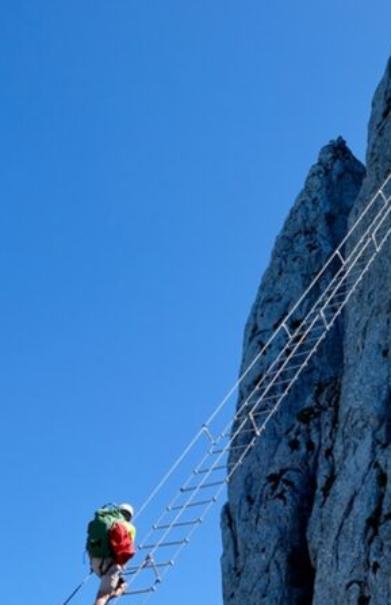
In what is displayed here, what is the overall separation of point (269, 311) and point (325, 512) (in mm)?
14000

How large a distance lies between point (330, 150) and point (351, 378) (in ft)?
56.6

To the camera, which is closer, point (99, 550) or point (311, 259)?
point (99, 550)

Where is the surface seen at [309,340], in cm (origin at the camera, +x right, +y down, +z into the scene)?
(424, 143, 3901)

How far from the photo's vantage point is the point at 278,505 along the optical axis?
3275cm

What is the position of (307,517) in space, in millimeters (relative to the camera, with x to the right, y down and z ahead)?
(3519, 6725, 32234)

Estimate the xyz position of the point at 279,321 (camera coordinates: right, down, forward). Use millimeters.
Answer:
(3298, 762, 41141)

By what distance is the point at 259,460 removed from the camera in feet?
118

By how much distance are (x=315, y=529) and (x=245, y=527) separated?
14.6 ft

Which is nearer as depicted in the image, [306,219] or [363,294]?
[363,294]

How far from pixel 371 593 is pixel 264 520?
25.7 ft

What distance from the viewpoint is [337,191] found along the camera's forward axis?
4472cm

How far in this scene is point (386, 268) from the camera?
33.3 metres

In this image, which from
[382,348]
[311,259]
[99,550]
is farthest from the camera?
[311,259]

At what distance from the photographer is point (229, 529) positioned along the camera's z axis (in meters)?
35.7

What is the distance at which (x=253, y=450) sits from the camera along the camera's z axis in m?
36.6

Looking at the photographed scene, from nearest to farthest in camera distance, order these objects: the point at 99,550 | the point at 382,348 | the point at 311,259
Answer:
the point at 99,550
the point at 382,348
the point at 311,259

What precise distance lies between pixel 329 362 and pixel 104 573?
55.1 feet

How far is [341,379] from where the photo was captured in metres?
33.7

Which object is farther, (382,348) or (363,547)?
(382,348)

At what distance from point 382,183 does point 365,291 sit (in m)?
4.68

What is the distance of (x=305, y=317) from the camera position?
3910 cm

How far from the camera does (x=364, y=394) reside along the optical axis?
30.2 meters
